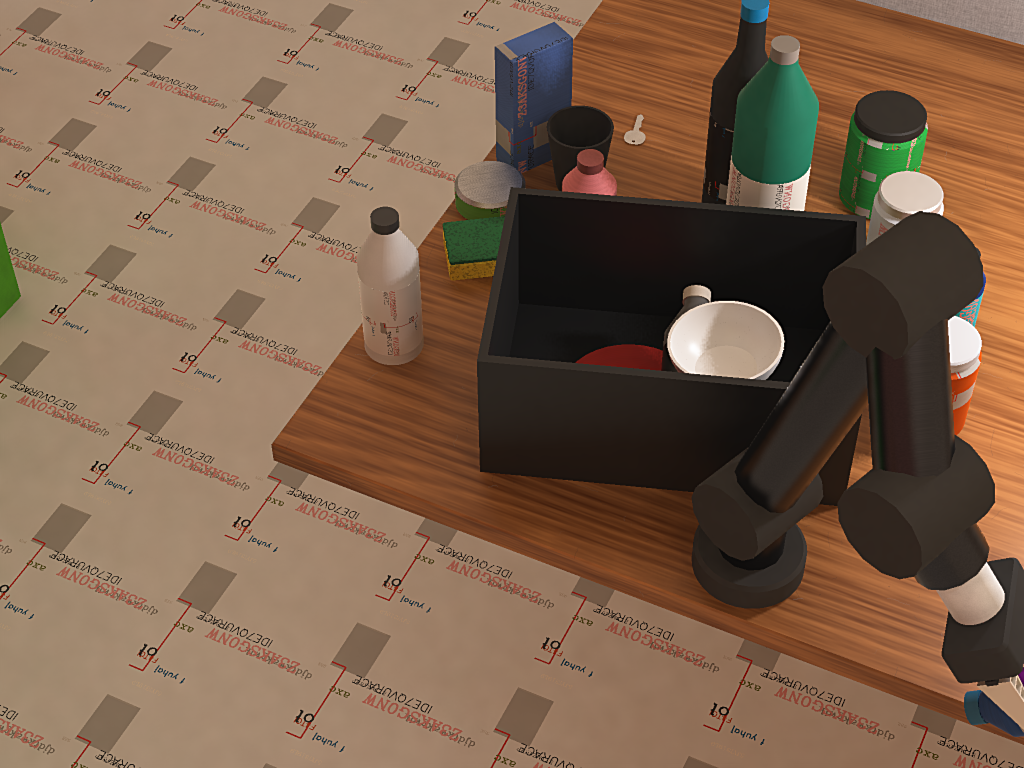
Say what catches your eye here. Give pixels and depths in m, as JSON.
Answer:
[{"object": "box", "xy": [531, 93], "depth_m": 2.210}, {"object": "key", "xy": [635, 134], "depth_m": 2.336}]

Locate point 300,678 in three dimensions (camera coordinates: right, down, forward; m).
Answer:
(-0.300, 0.418, 2.659)

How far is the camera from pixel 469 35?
3668 mm

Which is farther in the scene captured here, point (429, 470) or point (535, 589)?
point (535, 589)

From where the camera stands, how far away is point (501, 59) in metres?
2.180

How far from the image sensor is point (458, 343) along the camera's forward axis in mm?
2098

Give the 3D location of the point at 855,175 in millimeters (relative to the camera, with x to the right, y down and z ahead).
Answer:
(403, -245, 2195)

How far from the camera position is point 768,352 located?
193.0 centimetres

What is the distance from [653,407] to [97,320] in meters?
1.536

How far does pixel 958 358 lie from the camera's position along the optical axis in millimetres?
1908

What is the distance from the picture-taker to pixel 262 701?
2633mm

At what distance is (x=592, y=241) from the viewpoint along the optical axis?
2.050 meters

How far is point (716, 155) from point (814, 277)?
20.4 centimetres

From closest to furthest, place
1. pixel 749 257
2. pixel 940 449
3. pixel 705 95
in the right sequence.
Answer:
pixel 940 449
pixel 749 257
pixel 705 95

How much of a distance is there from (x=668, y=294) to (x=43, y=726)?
3.714 ft

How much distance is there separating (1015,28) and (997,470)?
0.749m

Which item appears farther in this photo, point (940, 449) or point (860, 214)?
point (860, 214)

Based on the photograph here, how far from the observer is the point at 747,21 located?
2.028 meters
